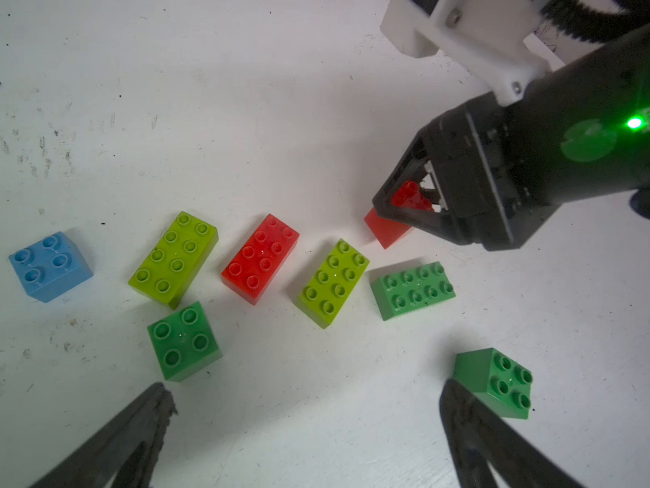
| the blue square brick near (x=51, y=268) fingertip range | 19 cm |
| claw tip to the green square near (x=187, y=349) distance | 10 cm |
